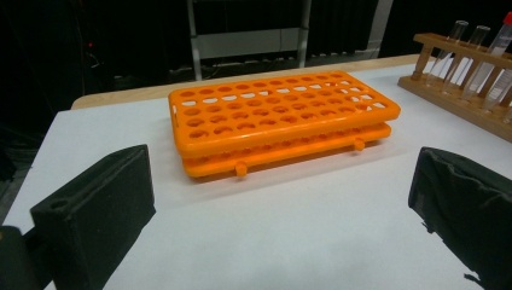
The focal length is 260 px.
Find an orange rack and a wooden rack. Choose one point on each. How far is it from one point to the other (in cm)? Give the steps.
Orange rack: at (249, 123), depth ~ 26.0 cm
Wooden rack: at (467, 110), depth ~ 36.0 cm
Gap in the image plane ~ 30.1 cm
Depth gap = 36.0 - 26.0 = 10.0 cm
Total distance = sqrt(gap in the image plane**2 + depth gap**2) = sqrt(30.1**2 + 10.0**2) = 31.7 cm
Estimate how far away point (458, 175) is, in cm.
6.9
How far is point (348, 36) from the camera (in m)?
2.443
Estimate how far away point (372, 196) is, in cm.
24.7
